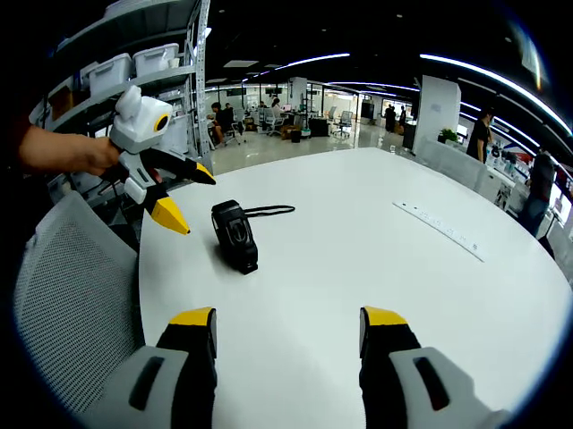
For the spot at x=346, y=188 versus the spot at x=227, y=96, the deeper object is the spot at x=227, y=96.
The range from the camera to the spot at x=408, y=131 is 411.2 cm.
The range from the camera to the spot at x=209, y=161 is 95.2 cm.
Comparing how far the spot at x=290, y=130 and the spot at x=400, y=171 are from the camera, the farther is the spot at x=290, y=130.
The spot at x=227, y=286 has a depth from the camera of 24.5 cm.
